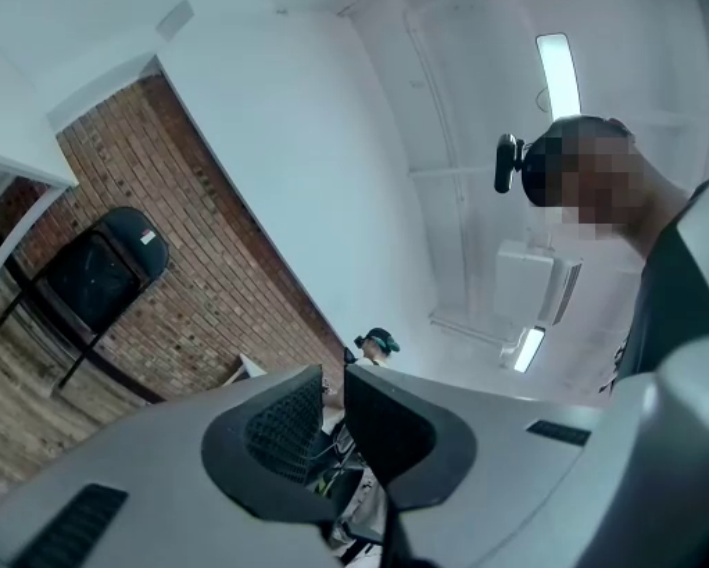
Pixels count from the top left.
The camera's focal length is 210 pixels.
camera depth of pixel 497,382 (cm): 325
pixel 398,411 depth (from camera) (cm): 8
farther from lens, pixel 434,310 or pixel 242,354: pixel 434,310
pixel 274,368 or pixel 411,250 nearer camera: pixel 274,368
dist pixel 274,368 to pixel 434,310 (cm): 257
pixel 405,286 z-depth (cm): 246
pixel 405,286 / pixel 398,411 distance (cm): 246
